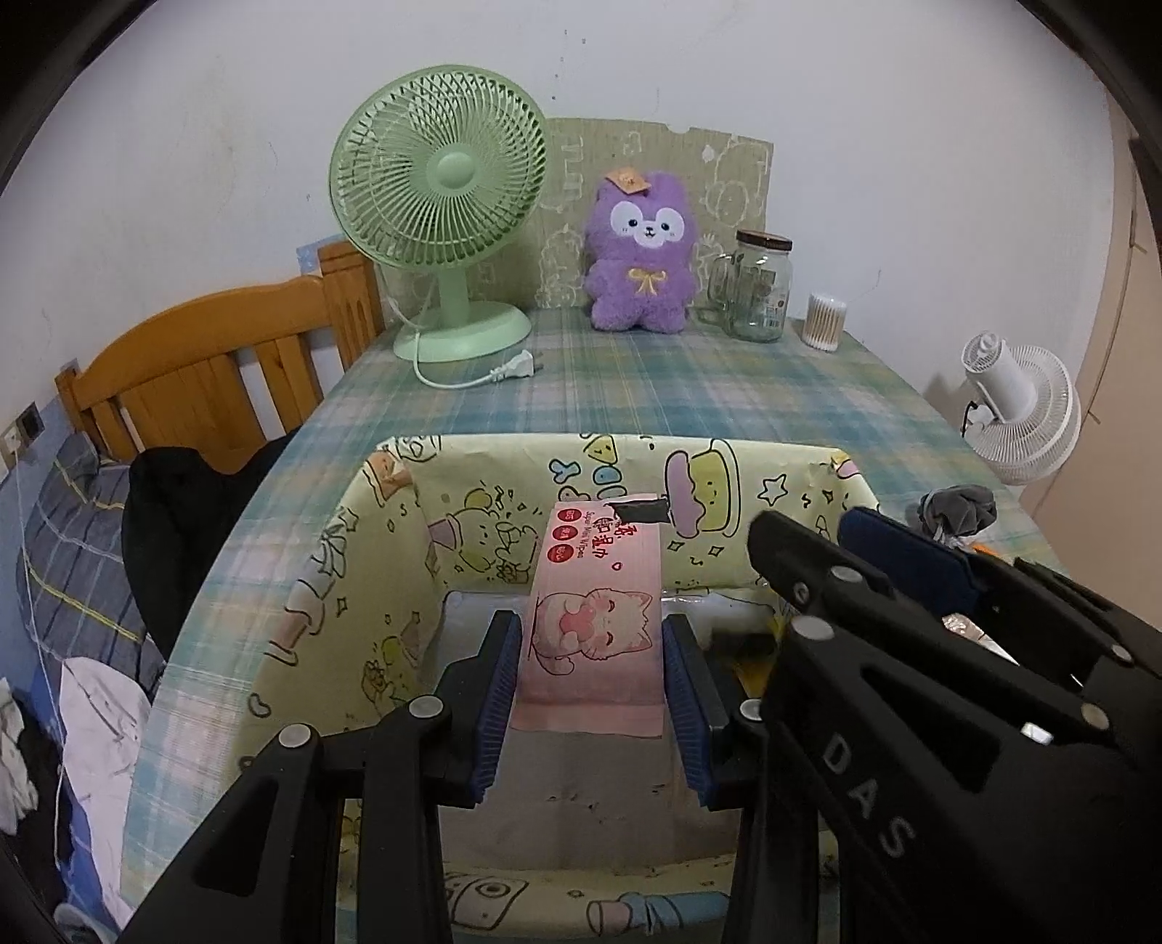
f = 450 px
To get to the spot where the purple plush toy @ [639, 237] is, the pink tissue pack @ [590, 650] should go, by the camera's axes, 2.4 inches to the right, 14.0 inches up and 13.3 inches forward.
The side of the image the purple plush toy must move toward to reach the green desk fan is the left.
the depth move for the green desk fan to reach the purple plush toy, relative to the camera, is farther
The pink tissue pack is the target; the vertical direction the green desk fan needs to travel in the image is down.
